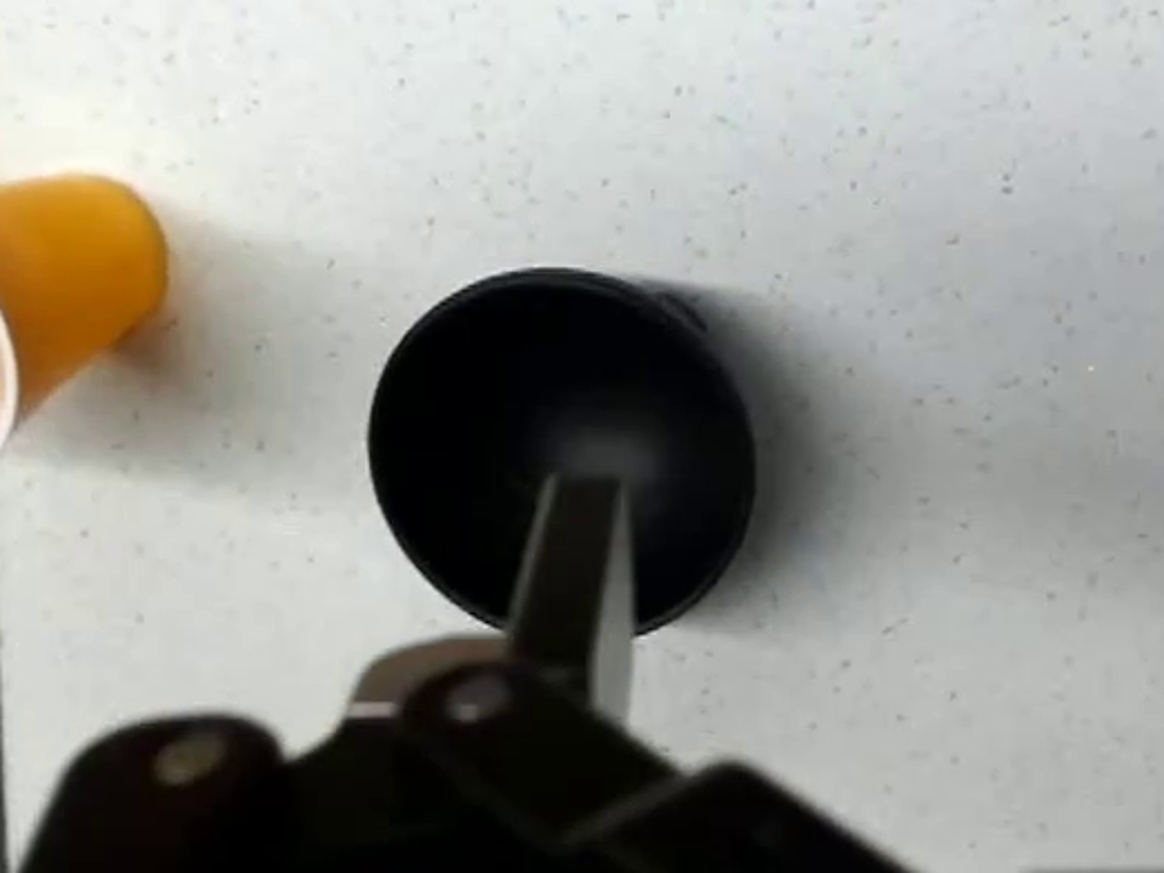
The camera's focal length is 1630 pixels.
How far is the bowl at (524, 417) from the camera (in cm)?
50.3
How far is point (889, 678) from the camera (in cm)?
57.1
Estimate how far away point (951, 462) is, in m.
0.544
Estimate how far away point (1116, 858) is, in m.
0.578
